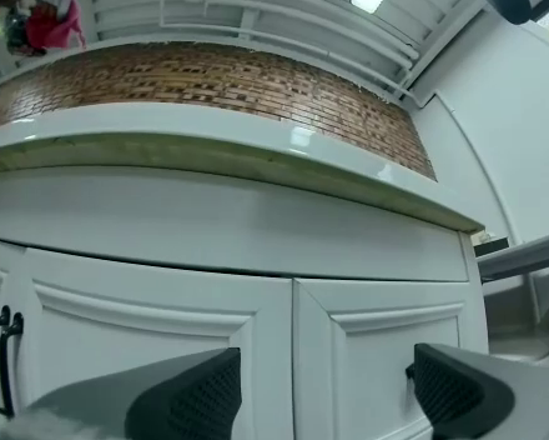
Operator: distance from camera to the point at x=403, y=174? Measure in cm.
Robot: 19.2 cm
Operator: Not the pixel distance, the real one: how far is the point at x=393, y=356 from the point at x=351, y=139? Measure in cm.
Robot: 114.4 cm
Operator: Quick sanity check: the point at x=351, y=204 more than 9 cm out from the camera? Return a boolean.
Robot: true
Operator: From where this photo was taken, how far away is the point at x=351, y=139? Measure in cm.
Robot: 103.2 cm
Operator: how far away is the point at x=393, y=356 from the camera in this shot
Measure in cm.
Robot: 13.2 cm
